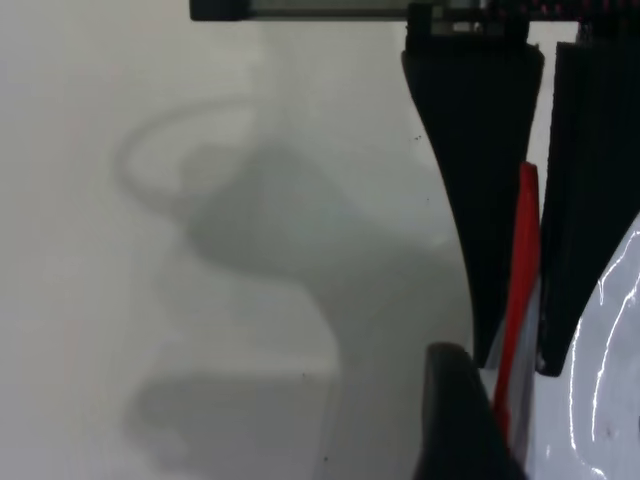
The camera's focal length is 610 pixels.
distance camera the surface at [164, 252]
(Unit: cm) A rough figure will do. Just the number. 24
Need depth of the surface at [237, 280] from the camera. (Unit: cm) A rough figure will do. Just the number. 25
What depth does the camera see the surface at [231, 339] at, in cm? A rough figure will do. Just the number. 24
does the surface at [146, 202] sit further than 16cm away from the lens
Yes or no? Yes.
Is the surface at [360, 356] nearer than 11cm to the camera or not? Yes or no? No.
